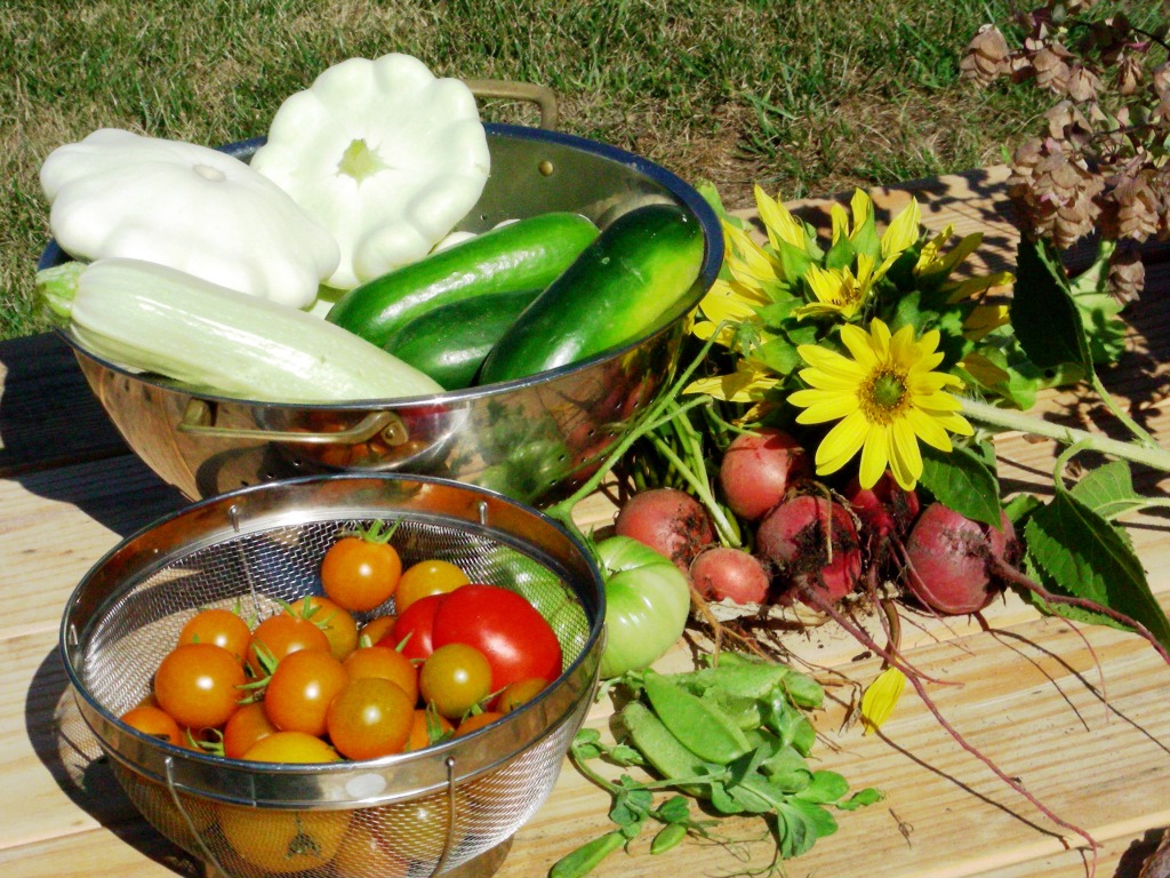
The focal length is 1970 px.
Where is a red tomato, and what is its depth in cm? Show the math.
Location: (499, 632)
Edge pixels: (442, 601), (561, 667)
Size in the image = sqrt((561 - 442)^2 + (667 - 601)^2) = 136 px
Real size: about 5.6 cm
Depth = focal length * real size / size in the image = 1970 * 5.6 / 136 = 81.1 cm
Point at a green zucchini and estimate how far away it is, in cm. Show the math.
Location: (229, 338)
Edge pixels: (42, 293), (439, 391)
Size in the image = sqrt((439 - 42)^2 + (391 - 293)^2) = 409 px
Real size: about 18.9 cm
Depth = focal length * real size / size in the image = 1970 * 18.9 / 409 = 91.0 cm
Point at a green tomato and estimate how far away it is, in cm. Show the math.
Location: (639, 604)
Edge pixels: (639, 542), (640, 669)
Size in the image = sqrt((640 - 639)^2 + (669 - 542)^2) = 127 px
Real size: about 5.7 cm
Depth = focal length * real size / size in the image = 1970 * 5.7 / 127 = 88.4 cm
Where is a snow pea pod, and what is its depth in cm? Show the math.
Location: (695, 721)
Edge pixels: (642, 680), (740, 755)
Size in the image = sqrt((740 - 642)^2 + (755 - 680)^2) = 123 px
Real size: about 5.3 cm
Depth = focal length * real size / size in the image = 1970 * 5.3 / 123 = 84.9 cm
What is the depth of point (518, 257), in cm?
104.6
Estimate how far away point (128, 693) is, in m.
0.841
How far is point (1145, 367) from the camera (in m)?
1.107
